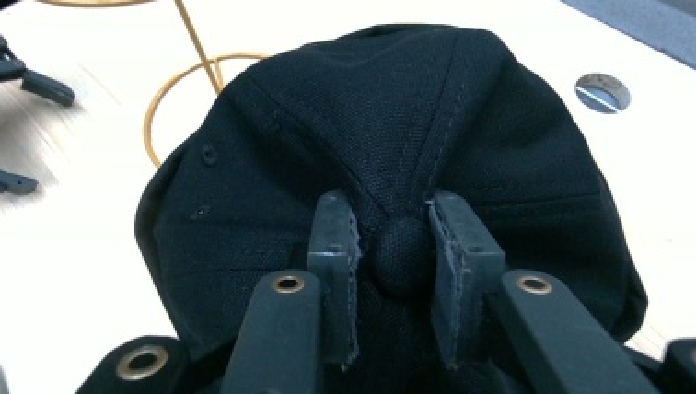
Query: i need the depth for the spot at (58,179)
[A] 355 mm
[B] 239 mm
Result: [A] 355 mm
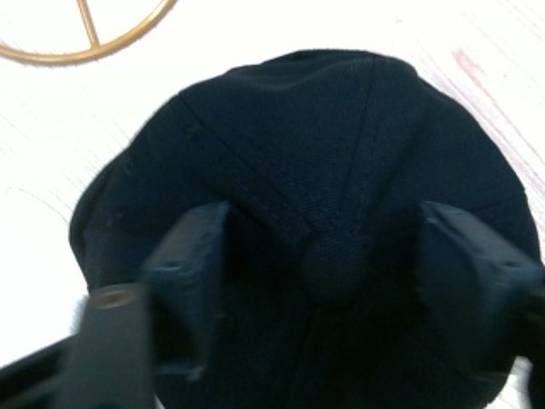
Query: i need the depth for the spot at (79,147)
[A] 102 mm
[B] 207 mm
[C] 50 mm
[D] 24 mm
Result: [B] 207 mm
